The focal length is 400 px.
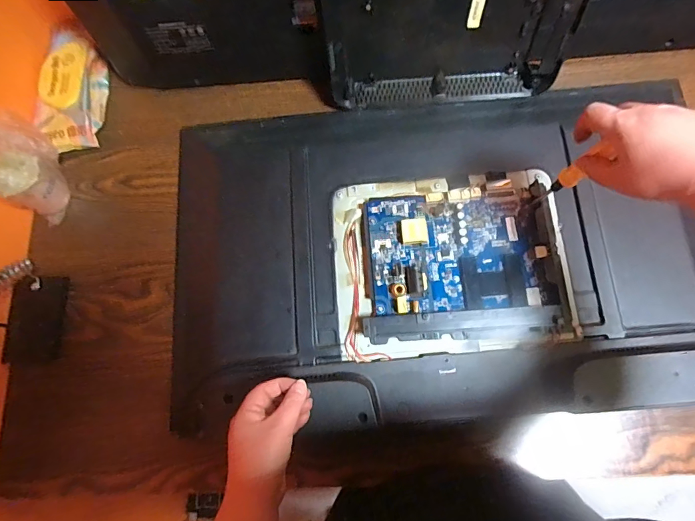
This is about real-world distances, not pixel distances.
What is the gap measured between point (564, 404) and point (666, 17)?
50.1 cm

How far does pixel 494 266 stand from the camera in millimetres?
465

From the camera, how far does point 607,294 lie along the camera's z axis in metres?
0.46

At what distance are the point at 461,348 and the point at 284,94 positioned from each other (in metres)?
0.42

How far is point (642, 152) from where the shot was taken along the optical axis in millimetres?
290

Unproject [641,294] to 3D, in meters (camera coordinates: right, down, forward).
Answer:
(0.350, 0.040, 0.464)

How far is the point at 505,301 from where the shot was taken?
1.489 feet

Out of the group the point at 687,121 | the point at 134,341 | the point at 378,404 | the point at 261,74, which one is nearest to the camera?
the point at 687,121

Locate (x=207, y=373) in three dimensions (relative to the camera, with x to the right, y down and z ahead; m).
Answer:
(-0.160, 0.130, 0.459)

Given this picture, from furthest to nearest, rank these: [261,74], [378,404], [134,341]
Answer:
1. [261,74]
2. [134,341]
3. [378,404]

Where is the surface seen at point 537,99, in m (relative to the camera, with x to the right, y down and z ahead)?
(0.253, -0.214, 0.522)

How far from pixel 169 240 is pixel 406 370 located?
344mm

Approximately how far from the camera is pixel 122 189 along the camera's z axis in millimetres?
537

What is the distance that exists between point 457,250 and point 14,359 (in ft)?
1.76

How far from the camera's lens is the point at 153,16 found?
1.553 feet

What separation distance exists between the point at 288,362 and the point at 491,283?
252 mm

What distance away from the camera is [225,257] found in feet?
1.64

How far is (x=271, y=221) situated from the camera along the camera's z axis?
0.50 meters

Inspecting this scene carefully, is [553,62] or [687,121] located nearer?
[687,121]

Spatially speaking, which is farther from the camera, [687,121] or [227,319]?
[227,319]

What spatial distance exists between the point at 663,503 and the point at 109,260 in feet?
4.58

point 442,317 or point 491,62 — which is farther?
point 491,62

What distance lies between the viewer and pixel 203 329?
482 mm
